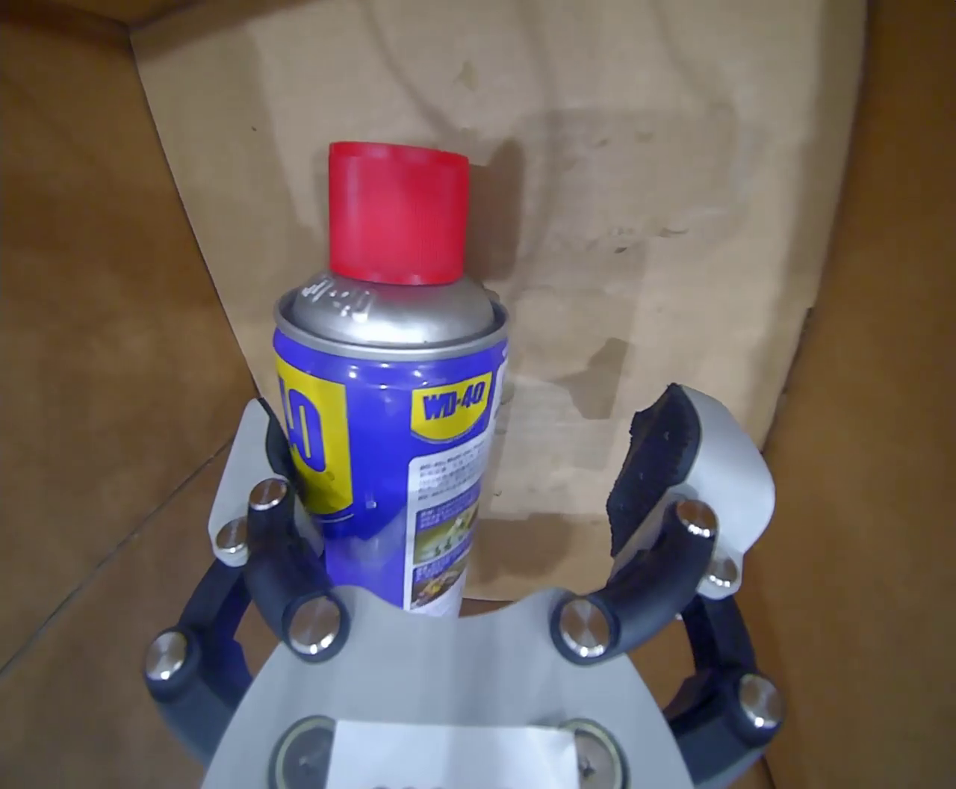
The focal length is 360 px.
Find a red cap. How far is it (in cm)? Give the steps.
Location: (399, 214)
Opposite edges: (395, 284), (399, 145)
Apparent size = √((399 - 395)² + (284 - 145)²) = 139 px
Physical size ≈ 2.7 cm
Depth = focal length · physical size / apparent size = 360 · 2.7 / 139 = 7.0 cm
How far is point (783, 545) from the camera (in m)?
0.132
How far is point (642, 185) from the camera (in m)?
0.102
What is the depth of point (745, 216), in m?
0.101
